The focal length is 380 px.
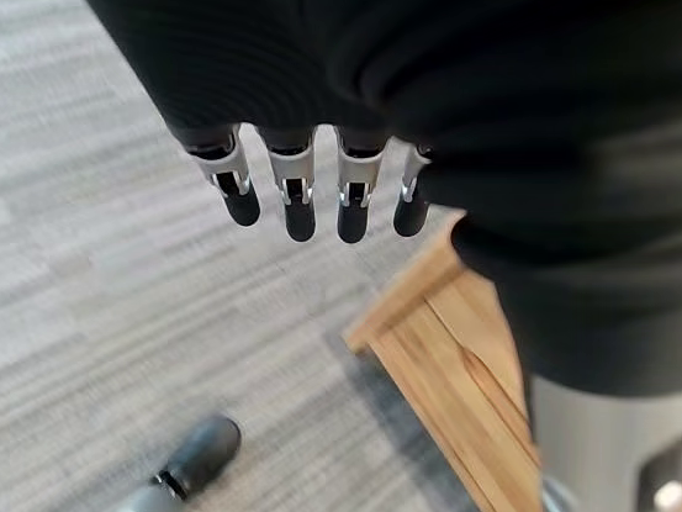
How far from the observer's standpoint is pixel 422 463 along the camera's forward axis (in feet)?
1.902

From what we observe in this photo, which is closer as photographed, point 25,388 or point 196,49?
point 196,49

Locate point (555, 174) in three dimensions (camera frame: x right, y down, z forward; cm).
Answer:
(2.8, -1.1, 5.2)

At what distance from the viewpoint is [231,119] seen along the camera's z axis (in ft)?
0.290

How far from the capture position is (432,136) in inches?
2.51

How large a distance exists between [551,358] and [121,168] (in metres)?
0.765

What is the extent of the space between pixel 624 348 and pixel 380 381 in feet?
1.941

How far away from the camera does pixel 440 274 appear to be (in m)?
0.441

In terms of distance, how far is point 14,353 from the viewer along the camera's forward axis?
537mm

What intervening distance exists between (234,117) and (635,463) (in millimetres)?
108

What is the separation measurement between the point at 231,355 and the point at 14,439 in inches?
11.84

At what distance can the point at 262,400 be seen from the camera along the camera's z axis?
0.584 metres

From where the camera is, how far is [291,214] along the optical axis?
0.627ft

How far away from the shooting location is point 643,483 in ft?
0.241

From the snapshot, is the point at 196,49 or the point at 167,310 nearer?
the point at 196,49

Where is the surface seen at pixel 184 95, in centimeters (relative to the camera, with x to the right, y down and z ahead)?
(-3.2, -3.3, 8.1)

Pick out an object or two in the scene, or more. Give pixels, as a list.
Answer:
- wooden stand (450, 350)
